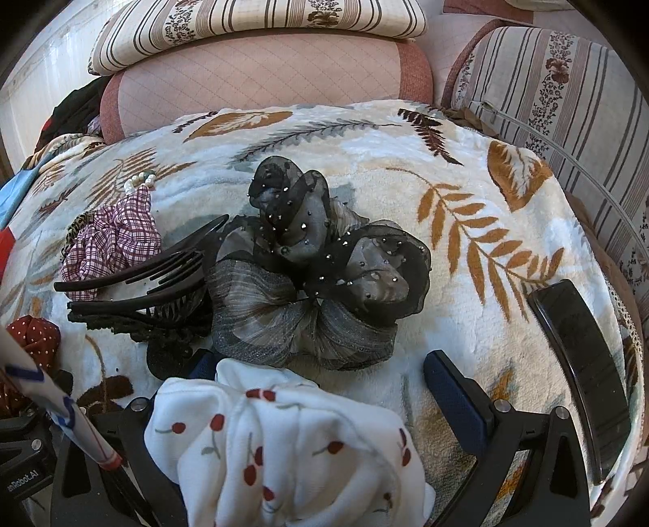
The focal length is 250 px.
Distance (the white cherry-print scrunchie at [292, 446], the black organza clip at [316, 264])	6.0 centimeters
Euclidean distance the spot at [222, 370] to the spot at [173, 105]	55.5 centimeters
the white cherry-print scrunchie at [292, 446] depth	5.4 centimeters
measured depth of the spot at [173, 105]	35.7 centimeters
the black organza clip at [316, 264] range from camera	8.8 centimeters
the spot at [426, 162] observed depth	22.8 centimeters
